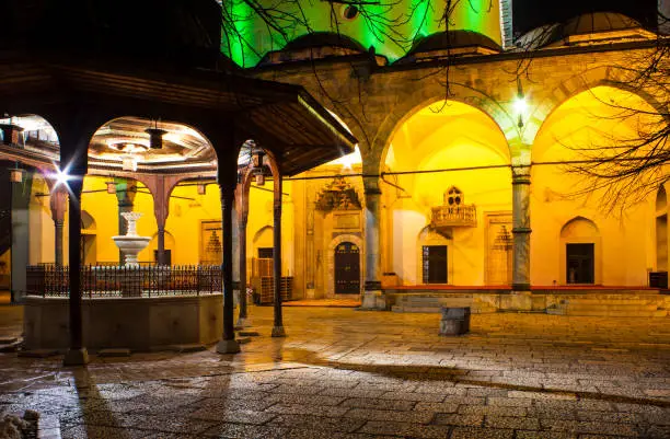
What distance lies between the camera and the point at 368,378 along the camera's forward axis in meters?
7.03

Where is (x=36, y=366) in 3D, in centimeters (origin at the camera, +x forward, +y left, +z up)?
(787, 373, -183)

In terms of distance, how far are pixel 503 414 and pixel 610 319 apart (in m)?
11.4

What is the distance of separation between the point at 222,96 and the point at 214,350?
3643mm

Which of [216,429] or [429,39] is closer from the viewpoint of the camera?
[216,429]

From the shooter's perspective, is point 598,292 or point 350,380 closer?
point 350,380

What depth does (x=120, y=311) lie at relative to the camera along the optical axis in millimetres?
8969

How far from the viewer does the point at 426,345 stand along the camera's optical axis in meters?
10.1

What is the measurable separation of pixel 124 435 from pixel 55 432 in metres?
0.48

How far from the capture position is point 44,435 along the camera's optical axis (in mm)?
4406

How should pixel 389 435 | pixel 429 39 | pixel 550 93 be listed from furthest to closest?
pixel 429 39 → pixel 550 93 → pixel 389 435

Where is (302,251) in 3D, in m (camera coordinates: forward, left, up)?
(23.45, 1.20, -1.18)

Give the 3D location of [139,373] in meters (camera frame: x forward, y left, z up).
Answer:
(7.28, 2.26, -1.79)

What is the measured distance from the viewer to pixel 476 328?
41.4 ft

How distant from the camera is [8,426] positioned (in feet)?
12.7

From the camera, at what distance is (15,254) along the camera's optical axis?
22156 mm

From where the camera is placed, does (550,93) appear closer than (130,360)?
No

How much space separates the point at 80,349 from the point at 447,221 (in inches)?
639

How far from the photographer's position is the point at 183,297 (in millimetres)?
9297

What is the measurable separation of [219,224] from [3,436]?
2222 centimetres

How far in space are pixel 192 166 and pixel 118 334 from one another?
6269mm

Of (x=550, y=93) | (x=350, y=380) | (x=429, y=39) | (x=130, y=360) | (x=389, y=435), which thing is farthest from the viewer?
(x=429, y=39)

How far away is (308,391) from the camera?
6.25 metres
